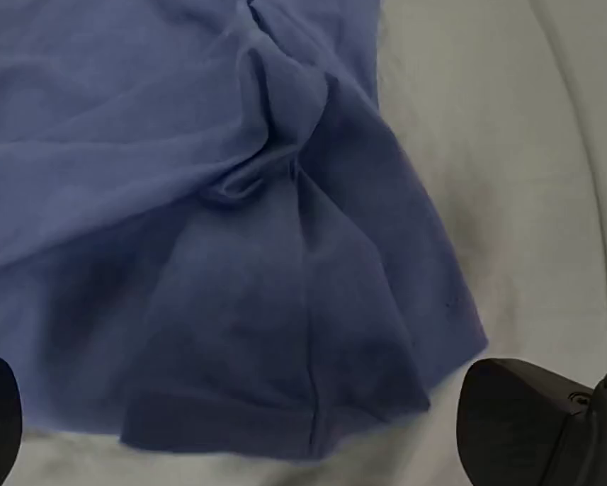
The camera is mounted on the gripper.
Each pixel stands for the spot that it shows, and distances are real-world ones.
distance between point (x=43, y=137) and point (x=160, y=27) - 7.8 centimeters
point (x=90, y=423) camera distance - 12.0 centimeters
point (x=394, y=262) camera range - 15.9 centimeters
